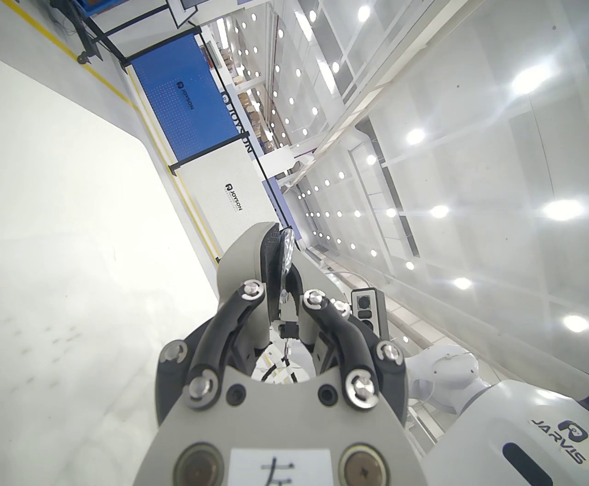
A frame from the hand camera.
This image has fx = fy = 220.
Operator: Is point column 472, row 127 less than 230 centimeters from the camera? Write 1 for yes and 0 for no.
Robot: 0
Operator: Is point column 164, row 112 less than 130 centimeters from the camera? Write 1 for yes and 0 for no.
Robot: 0
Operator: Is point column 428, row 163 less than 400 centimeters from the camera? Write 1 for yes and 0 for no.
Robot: 0
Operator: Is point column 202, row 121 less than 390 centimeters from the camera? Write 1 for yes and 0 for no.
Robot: 1
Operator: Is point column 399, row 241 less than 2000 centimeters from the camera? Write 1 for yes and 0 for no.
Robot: 1
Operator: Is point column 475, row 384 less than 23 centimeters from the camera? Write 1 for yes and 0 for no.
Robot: 0
